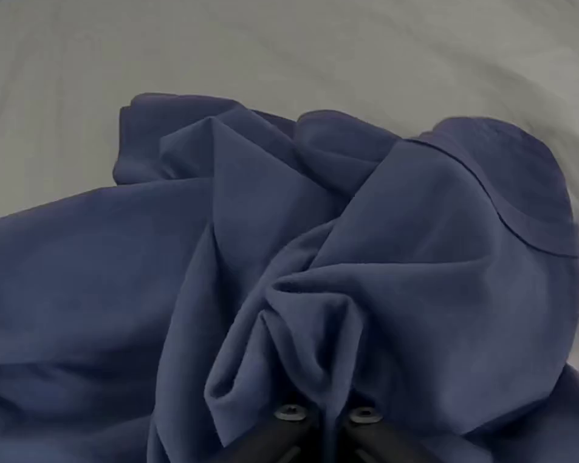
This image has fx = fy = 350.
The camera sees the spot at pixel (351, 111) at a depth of 20.9cm.
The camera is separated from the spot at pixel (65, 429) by 11.8cm.
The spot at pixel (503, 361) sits 9.8cm from the camera.
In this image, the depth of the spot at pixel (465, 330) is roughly 9.7cm.
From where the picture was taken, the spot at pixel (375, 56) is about 24.3cm away.
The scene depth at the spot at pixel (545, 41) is 28.8cm.
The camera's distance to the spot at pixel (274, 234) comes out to 13.9cm.
